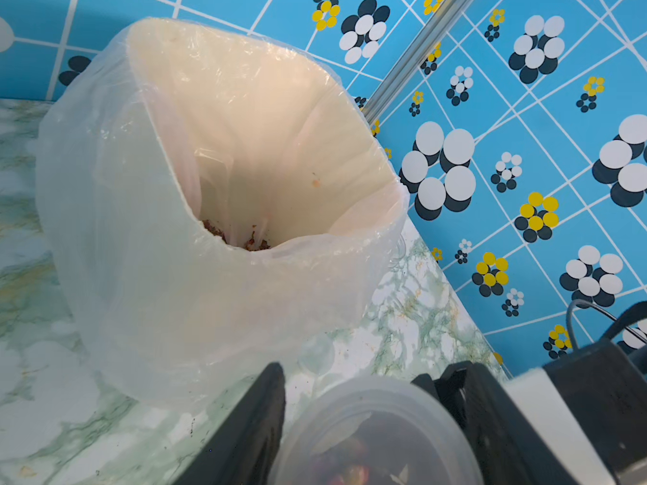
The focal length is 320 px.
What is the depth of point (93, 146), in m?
0.198
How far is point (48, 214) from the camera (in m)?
0.212
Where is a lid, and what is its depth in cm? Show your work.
Location: (362, 461)
Edges: (283, 440), (465, 440)
Span in the image = 465 - 283 = 182 px
Actual span ≈ 4.9 cm
Distance = focal length * actual span / span in the image = 320 * 4.9 / 182 = 8.6 cm
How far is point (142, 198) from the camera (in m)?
0.187
